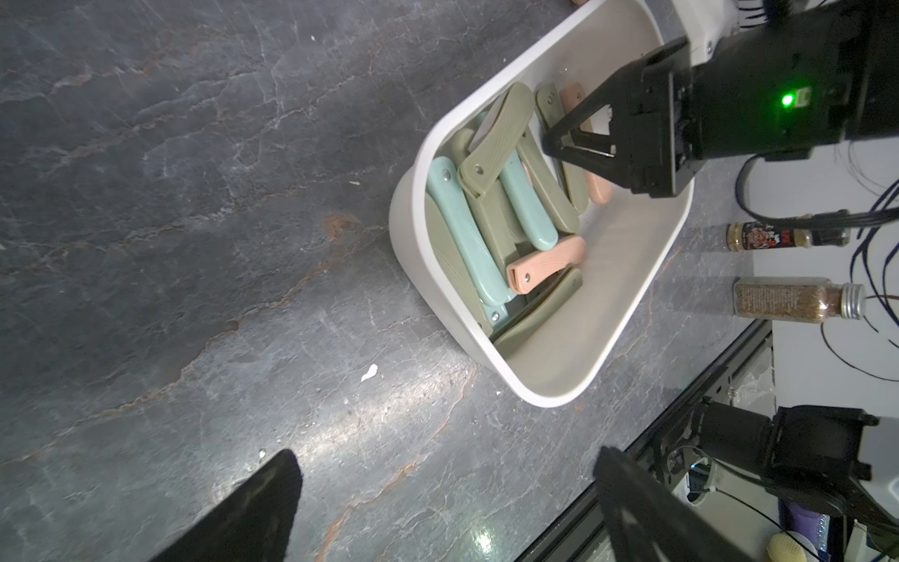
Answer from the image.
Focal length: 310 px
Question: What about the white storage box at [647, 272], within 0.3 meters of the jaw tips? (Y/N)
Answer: Y

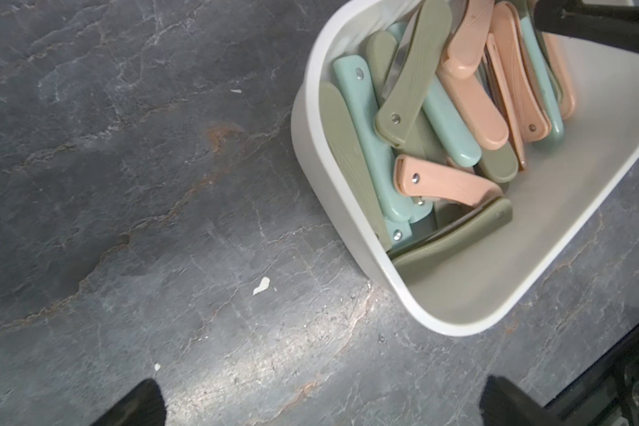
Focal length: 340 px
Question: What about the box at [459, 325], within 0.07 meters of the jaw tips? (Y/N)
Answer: N

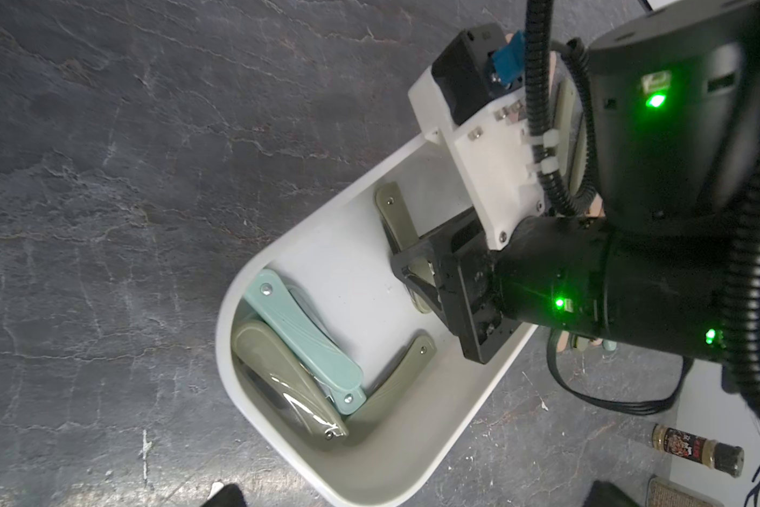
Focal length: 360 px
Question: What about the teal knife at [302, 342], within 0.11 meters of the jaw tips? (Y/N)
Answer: N

